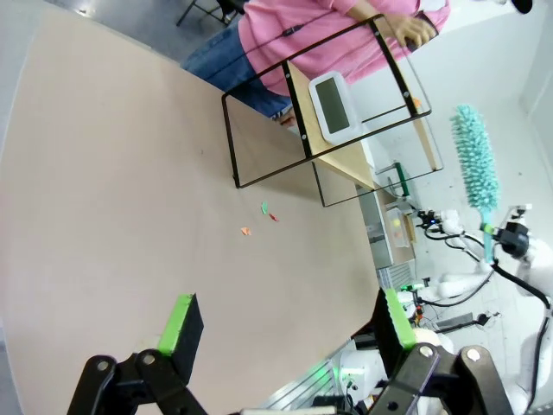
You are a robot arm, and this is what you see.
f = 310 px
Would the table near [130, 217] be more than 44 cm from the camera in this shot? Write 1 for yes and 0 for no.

0

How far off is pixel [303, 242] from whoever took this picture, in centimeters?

72.1 cm.

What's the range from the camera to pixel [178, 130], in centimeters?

45.6 cm.

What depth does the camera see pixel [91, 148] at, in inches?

12.2 in.

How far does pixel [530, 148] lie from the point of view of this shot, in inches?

120.2 in.

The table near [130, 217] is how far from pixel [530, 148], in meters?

4.455 m.

